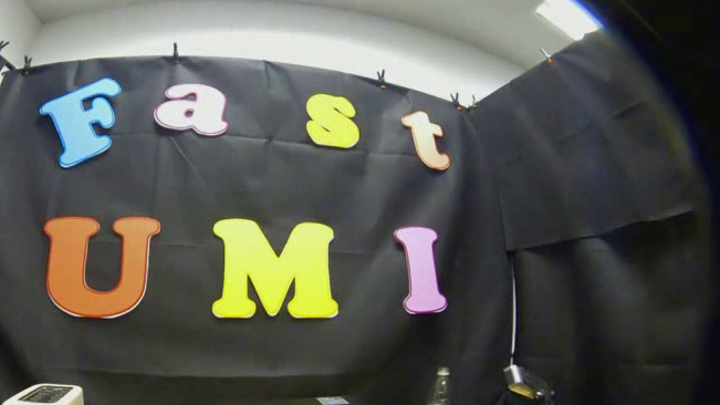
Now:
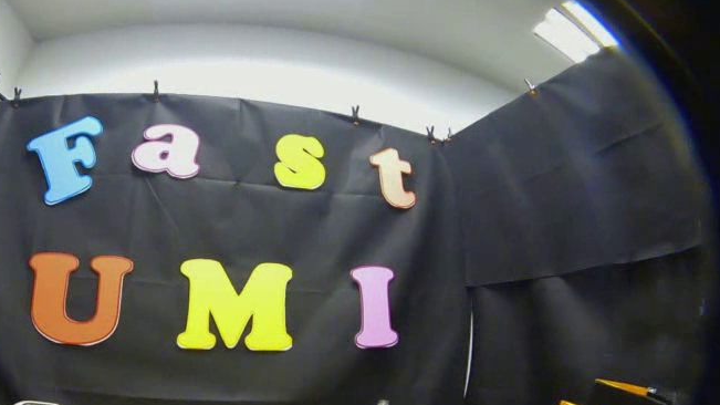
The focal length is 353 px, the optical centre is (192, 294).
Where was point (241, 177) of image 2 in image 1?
[272, 135]
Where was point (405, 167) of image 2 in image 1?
[436, 130]
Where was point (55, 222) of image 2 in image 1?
[72, 186]
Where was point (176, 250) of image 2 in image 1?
[207, 210]
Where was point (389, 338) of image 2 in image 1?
[438, 302]
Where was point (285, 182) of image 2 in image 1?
[319, 140]
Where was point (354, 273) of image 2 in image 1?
[398, 234]
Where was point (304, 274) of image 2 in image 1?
[346, 235]
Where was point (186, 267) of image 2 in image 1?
[219, 227]
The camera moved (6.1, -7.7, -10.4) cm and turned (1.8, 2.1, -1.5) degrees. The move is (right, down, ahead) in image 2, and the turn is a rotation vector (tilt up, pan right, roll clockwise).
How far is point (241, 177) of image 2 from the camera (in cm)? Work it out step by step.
Same point in image 1: (272, 135)
Lens distortion: too large to triangulate
Estimated depth ≈ 105.8 cm
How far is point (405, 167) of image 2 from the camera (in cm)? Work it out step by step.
Same point in image 1: (436, 130)
Lens distortion: too large to triangulate
Estimated depth ≈ 108.3 cm
